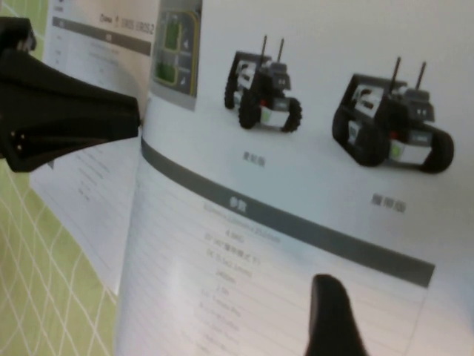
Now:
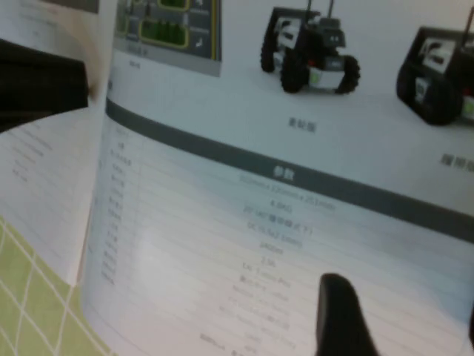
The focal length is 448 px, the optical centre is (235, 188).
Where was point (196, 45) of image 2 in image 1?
[181, 83]
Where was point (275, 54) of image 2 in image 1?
[235, 93]
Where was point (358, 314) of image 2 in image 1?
on the gripper
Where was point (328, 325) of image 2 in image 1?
on the gripper
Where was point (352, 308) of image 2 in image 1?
on the gripper
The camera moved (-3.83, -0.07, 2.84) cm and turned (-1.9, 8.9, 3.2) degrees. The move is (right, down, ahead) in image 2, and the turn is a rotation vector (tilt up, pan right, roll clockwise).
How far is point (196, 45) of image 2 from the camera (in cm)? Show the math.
In image 1: (181, 83)
Lens distortion: small
Without the rotation = (181, 83) rotated by (1.9, -8.9, -3.2) degrees = (101, 69)
Shift in x = 101 - 196 = -95 px
Pixels from centre = 101 - 235 = -134 px
Depth = (focal length × move right - pixels from centre × move ahead) / shift = (448 × (-3.83) - (-134) × 2.84) / (-95) = (-1715.84 - (-380.56)) / (-95) = -1335.28 / (-95) = 14.1 cm
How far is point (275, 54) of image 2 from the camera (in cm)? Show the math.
In image 1: (235, 93)
Lens distortion: small
Without the rotation = (235, 93) rotated by (1.9, -8.9, -3.2) degrees = (159, 78)
Shift in x = 159 - 275 = -116 px
Pixels from centre = 159 - 235 = -76 px
Depth = (focal length × move right - pixels from centre × move ahead) / shift = (448 × (-3.83) - (-76) × 2.84) / (-116) = (-1715.84 - (-215.84)) / (-116) = -1500 / (-116) = 12.9 cm
